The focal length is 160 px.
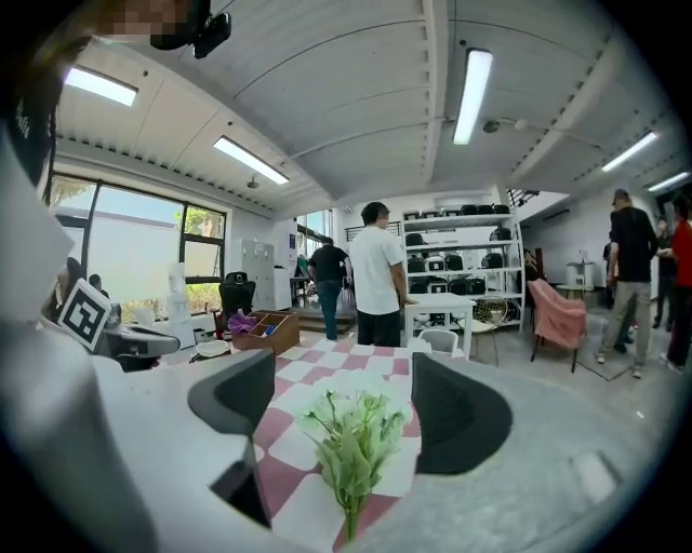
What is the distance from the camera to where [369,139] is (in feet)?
6.20

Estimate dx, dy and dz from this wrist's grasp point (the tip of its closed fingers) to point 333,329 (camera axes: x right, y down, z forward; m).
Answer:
(-0.135, 0.879, 2.453)

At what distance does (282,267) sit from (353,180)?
262.5 centimetres

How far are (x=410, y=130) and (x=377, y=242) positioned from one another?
5.985ft

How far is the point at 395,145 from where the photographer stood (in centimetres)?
196.8

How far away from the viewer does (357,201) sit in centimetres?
328.6

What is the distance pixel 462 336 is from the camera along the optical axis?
212.0cm

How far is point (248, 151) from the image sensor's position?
4.908ft

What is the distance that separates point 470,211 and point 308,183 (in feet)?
9.81

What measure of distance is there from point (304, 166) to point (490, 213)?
3.12m

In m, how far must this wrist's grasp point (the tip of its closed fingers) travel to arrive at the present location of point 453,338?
0.37

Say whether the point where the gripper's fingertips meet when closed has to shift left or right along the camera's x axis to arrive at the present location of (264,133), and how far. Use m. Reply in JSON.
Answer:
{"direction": "left", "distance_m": 0.898}

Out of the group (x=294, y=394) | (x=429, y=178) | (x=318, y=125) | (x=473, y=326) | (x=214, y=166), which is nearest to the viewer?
(x=294, y=394)

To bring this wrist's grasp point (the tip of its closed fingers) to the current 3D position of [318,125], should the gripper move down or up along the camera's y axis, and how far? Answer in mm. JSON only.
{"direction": "up", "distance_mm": 1867}

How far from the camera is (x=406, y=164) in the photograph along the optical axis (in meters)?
2.42

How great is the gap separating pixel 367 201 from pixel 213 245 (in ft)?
11.18

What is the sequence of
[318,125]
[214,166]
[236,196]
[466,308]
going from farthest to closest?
[236,196]
[214,166]
[318,125]
[466,308]

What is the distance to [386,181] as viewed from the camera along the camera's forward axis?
117.70 inches

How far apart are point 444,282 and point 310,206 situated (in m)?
3.21

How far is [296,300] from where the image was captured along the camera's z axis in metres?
4.81

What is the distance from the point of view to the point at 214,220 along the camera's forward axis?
2.90 metres

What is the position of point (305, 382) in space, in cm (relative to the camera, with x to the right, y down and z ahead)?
(-8.4, 25.4, 32.8)

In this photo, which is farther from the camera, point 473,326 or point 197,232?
point 197,232

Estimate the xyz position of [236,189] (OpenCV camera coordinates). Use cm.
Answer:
(-216.5, -170.0, 278.4)

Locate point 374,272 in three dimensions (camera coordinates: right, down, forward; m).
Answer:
(0.241, 0.001, 1.205)

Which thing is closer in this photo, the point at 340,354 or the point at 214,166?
the point at 340,354
